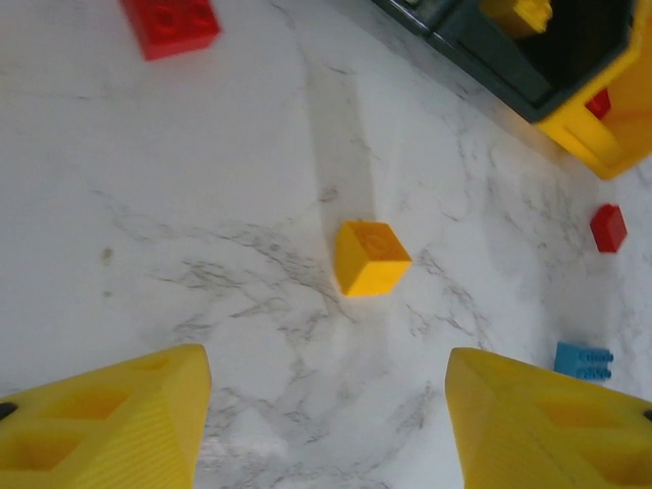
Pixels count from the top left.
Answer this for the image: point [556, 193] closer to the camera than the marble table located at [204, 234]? no
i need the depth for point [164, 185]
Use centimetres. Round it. approximately 18 cm
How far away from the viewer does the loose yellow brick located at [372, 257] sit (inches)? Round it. approximately 8 in
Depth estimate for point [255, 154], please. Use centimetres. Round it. approximately 20 cm
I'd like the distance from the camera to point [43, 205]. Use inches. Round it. approximately 6 in
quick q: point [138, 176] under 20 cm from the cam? yes
